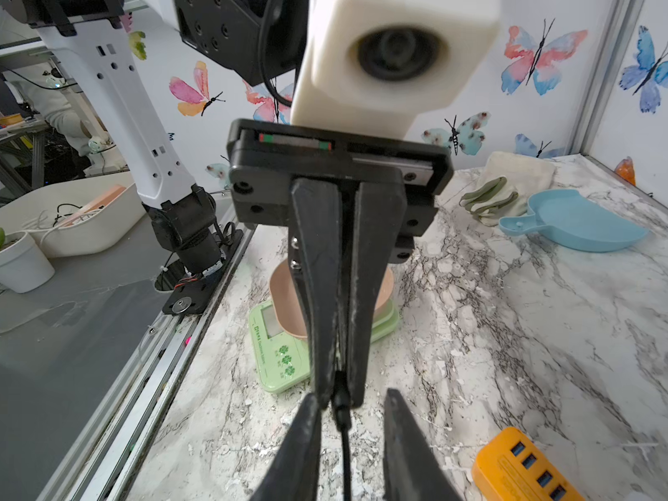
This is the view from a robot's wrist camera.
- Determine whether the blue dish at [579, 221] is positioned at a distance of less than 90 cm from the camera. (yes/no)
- Yes
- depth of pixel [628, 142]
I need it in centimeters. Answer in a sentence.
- From where the picture was taken, pixel [628, 142] is about 50.3 cm away.
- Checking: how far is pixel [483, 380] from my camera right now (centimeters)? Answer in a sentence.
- The depth of pixel [483, 380] is 28.9 cm.
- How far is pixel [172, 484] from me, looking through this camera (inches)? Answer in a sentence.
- In camera coordinates, pixel [172, 484] has a depth of 11.1 in.
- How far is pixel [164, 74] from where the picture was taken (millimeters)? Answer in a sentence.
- From where the picture was taken, pixel [164, 74] is about 623 mm away.
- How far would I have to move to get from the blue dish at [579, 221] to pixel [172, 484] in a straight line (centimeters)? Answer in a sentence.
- As the crow flies, the blue dish at [579, 221] to pixel [172, 484] is 61.0 cm.
